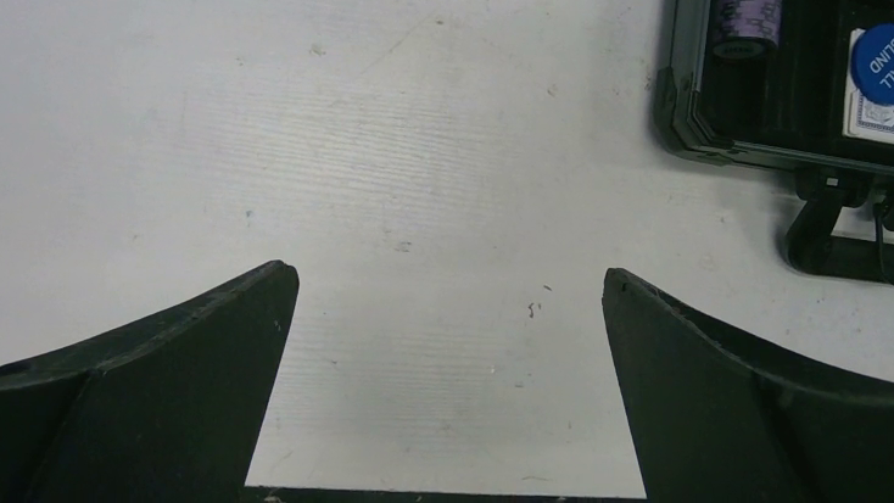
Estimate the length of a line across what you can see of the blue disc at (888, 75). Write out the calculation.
Real size ≈ 4.9 cm
Opposite edges: (888, 23), (888, 105)
Size in the image = 105 - 23 = 82 px
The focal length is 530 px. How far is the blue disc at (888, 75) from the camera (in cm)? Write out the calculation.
Distance = focal length × real size / size in the image = 530 × 4.9 / 82 = 31.7 cm
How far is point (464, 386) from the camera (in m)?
0.30
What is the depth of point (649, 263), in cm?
32.0
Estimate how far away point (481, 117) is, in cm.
30.8
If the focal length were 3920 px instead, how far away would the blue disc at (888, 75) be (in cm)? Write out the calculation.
Distance = focal length × real size / size in the image = 3920 × 4.9 / 82 = 234.2 cm
